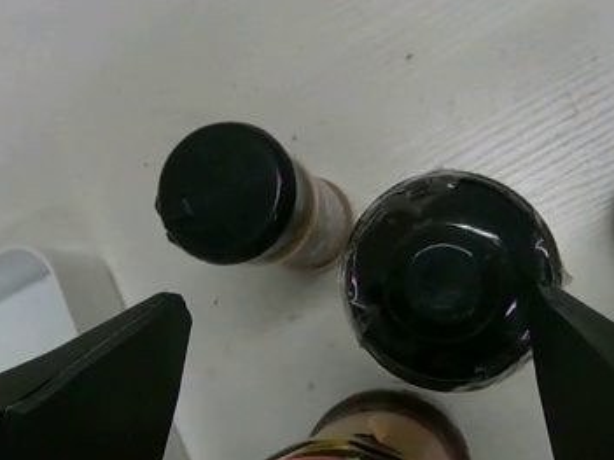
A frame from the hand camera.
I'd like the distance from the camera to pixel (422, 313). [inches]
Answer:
6.5 in
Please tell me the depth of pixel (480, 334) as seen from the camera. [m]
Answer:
0.164 m
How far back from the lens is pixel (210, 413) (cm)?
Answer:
30.1 cm
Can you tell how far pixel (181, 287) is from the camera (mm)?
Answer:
310 mm
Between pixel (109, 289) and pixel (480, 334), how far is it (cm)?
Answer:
19.3 cm
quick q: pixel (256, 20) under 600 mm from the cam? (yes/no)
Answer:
yes
